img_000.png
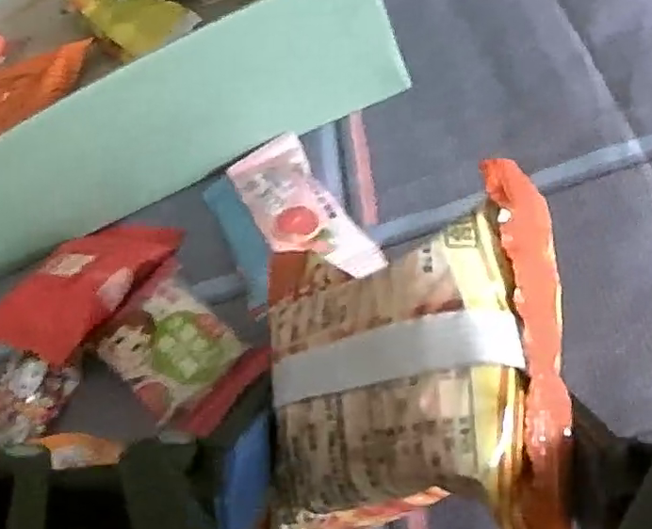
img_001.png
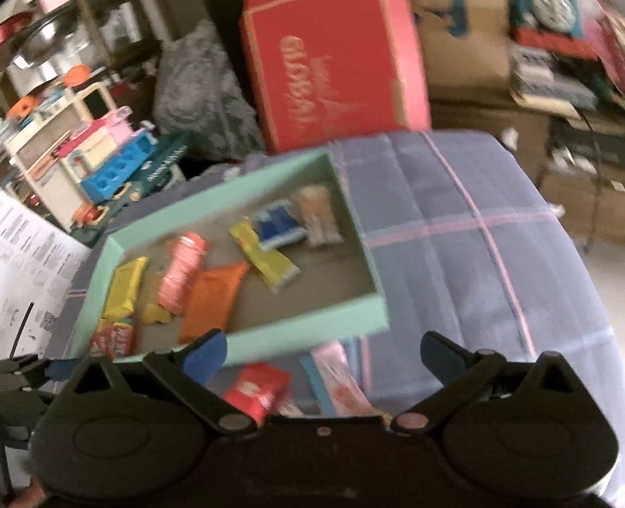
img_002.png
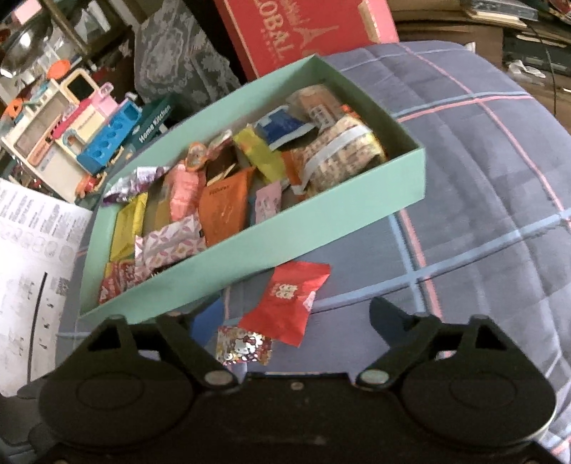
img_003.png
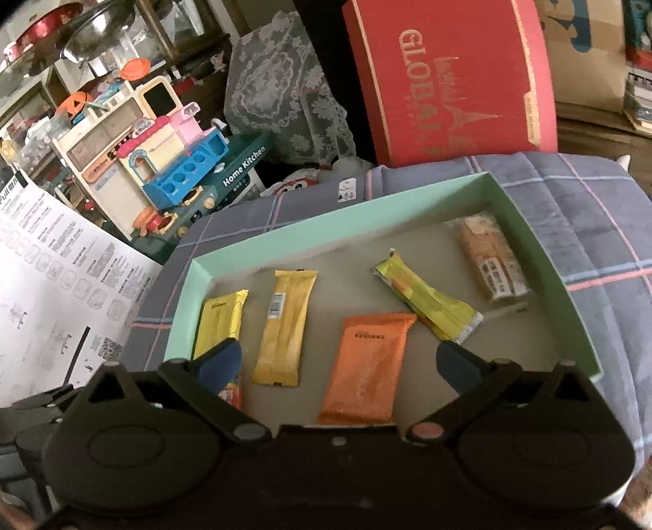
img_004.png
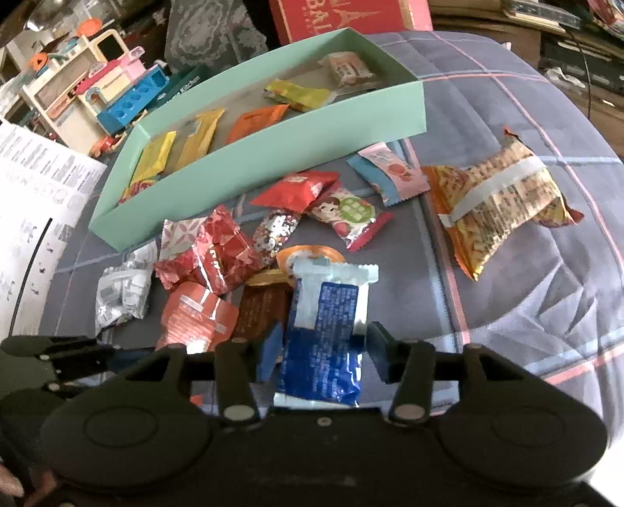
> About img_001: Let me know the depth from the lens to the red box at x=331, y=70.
About 19 inches
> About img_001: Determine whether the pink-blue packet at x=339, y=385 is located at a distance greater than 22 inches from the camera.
Nope
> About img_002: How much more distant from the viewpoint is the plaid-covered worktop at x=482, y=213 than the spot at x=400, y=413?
About 5 inches
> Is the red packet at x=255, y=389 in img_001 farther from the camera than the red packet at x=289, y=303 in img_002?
Yep
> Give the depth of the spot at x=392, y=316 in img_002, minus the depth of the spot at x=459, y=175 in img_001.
-10 inches
